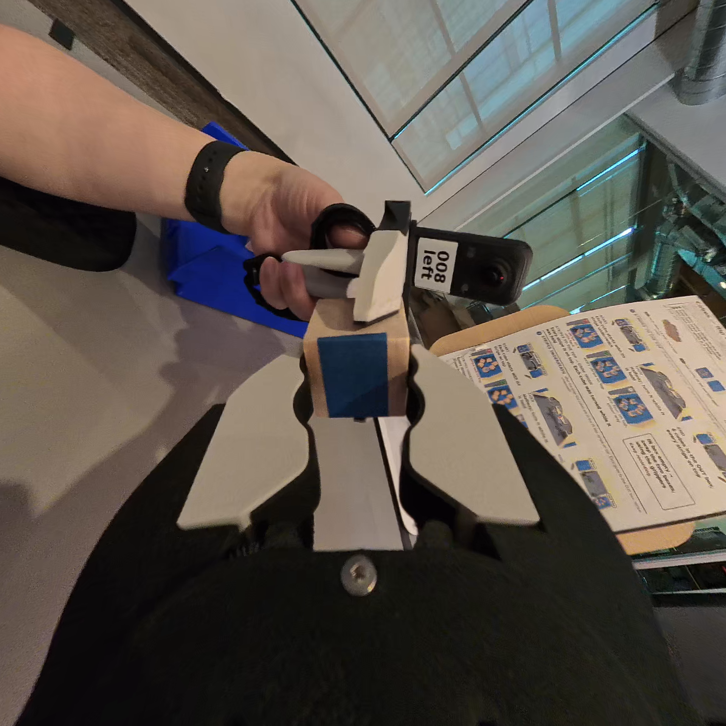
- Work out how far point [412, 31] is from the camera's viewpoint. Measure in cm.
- Close to 214.2 cm.
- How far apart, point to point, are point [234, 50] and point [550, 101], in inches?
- roughly 102.5 in
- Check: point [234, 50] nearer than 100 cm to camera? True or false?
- false
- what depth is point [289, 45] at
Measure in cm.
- Point [289, 45] sits about 202.8 cm away.
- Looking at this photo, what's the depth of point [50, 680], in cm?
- 4.3 cm from the camera.
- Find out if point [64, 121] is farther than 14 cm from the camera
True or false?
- true
